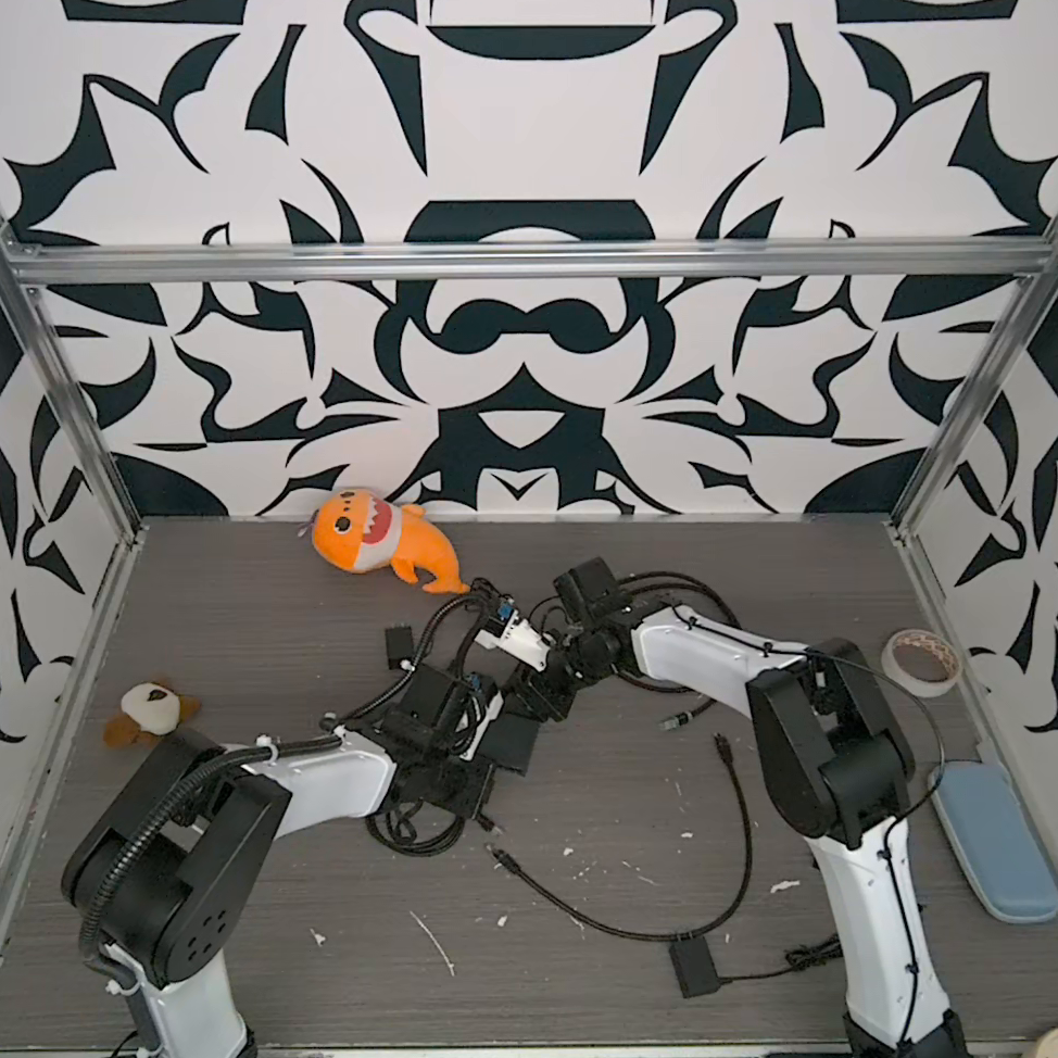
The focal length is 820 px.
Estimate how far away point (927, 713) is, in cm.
59.0
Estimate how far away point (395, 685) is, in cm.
78.7
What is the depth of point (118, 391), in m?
1.116
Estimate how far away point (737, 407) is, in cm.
115.1
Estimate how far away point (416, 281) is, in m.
0.997
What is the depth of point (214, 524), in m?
1.267
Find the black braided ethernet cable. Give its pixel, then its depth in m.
(743, 854), 0.916 m
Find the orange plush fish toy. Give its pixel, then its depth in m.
(352, 530), 1.109 m
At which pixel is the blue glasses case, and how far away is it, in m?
(994, 843), 0.899 m
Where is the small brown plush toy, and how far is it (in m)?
(149, 708), 0.998 m
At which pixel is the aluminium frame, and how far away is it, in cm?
(23, 266), 95.4 cm
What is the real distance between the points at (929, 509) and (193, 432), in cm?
109.3
